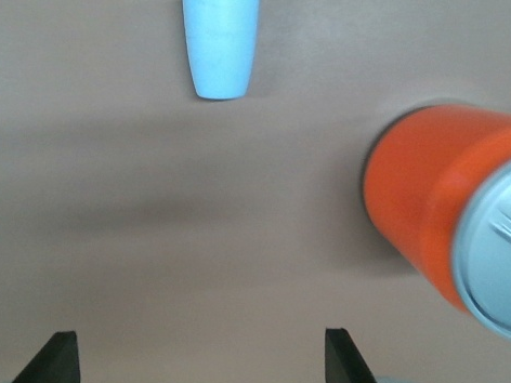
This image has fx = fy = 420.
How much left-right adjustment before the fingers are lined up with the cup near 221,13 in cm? 0.5 centimetres right.
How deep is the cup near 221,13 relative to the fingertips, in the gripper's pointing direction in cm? 24.8 centimetres.
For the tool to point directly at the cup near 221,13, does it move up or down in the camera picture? Up.
